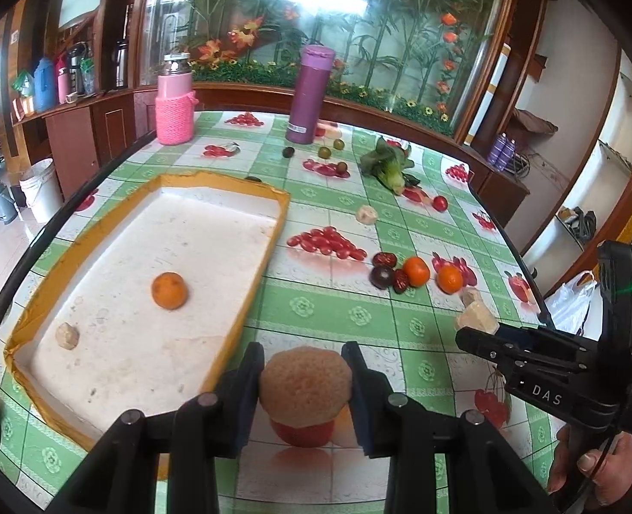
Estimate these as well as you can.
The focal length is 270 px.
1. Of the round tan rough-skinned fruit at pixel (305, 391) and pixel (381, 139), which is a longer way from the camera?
pixel (381, 139)
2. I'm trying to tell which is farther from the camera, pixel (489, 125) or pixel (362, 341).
pixel (489, 125)
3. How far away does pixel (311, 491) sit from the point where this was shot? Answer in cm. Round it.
13cm
